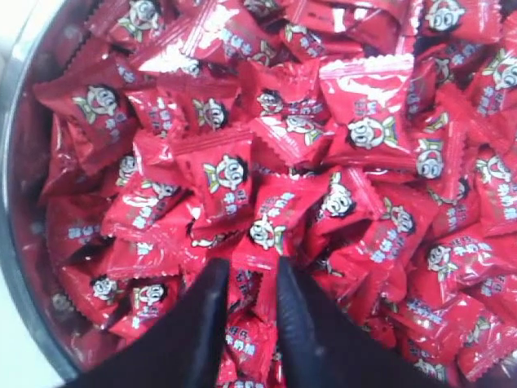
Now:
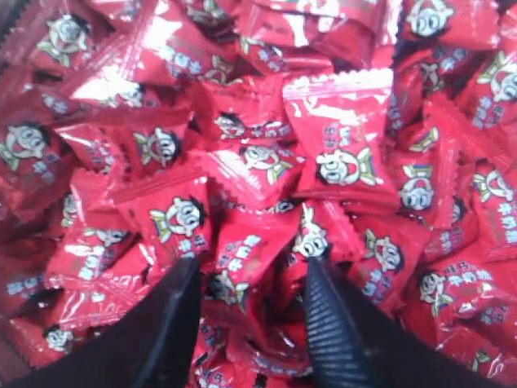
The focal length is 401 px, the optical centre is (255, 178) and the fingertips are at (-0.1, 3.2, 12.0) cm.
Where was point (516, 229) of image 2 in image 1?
[513, 206]
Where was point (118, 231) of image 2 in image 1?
[170, 187]
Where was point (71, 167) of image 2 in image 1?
[134, 128]
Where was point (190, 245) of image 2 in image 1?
[233, 198]
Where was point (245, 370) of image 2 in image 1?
[269, 329]
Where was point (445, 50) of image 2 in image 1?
[456, 47]
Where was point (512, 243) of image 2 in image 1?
[509, 219]
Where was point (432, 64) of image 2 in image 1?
[444, 59]
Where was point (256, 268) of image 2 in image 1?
[291, 215]
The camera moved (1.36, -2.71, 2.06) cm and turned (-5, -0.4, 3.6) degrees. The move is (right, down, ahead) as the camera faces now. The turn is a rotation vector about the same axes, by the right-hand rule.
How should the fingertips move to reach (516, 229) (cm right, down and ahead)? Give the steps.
Match in image 1: (513, 206)
Lens distortion: small
With the camera's turn undone = (513, 206) rotated by (5, 0.4, -3.6) degrees = (517, 155)
Shift in y = 155 - 229 = -74 px
Pixels from centre = 155 - 178 = -23 px
Depth = (focal length * move down - pixels from centre * move ahead) / shift = (401 * (-2.71) - (-23) * 2.06) / (-74) = (-1086.71 - (-47.38)) / (-74) = -1039.33 / (-74) = 14.0 cm
Right of the camera = (x - centre x) * depth / focal length = (516 - 255) * 14.0 / 401 = 9.1 cm
Down from the camera = (y - centre y) * depth / focal length = (229 - 178) * 14.0 / 401 = 1.8 cm
Offset = (right, down, depth) - fingertips = (9.1, 1.8, 14.0) - (-0.1, 3.2, 12.0) = (9.2, -1.4, 2.0) cm
Is that point where the fingertips would close? no
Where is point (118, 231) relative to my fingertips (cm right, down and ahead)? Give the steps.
Match in image 1: (170, 187)
Lens distortion: small
With the camera's turn undone = (170, 187) rotated by (5, 0.4, -3.6) degrees = (172, 157)
Shift in y = 157 - 231 = -74 px
Pixels from centre = 157 - 178 = -21 px
Depth = (focal length * move down - pixels from centre * move ahead) / shift = (401 * (-2.71) - (-21) * 2.06) / (-74) = (-1086.71 - (-43.26)) / (-74) = -1043.45 / (-74) = 14.1 cm
Right of the camera = (x - centre x) * depth / focal length = (118 - 255) * 14.1 / 401 = -4.8 cm
Down from the camera = (y - centre y) * depth / focal length = (231 - 178) * 14.1 / 401 = 1.9 cm
Offset = (right, down, depth) - fingertips = (-4.8, 1.9, 14.1) - (-0.1, 3.2, 12.0) = (-4.7, -1.3, 2.1) cm
Is that point where the fingertips would close? no
